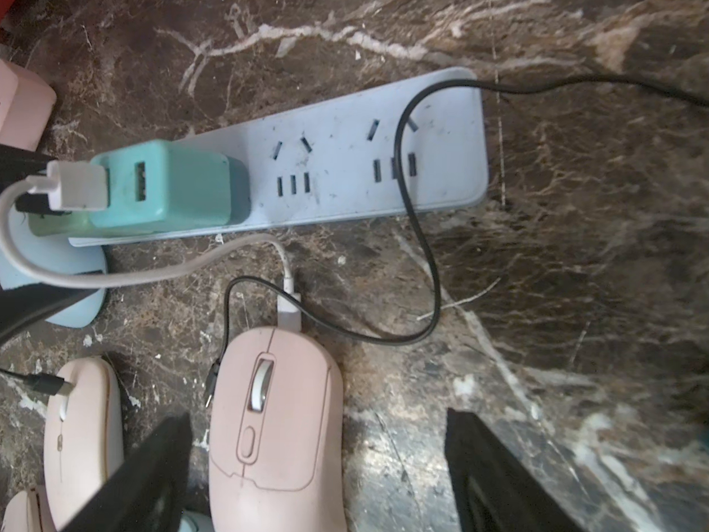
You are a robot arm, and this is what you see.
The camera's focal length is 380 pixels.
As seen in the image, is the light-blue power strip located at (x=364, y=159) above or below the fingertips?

In the image, the light-blue power strip located at (x=364, y=159) is above the fingertips.

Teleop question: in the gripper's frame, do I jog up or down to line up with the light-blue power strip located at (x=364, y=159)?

Shift up.

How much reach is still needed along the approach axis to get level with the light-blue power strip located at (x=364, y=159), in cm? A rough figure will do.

7 cm from the fingertips.

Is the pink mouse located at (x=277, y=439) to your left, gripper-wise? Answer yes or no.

Yes

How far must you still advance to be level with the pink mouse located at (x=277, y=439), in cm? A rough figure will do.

Roughly 3 cm.

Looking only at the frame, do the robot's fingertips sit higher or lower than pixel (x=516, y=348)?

The robot's fingertips are lower in the frame.

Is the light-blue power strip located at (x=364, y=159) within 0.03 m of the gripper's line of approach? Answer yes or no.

No

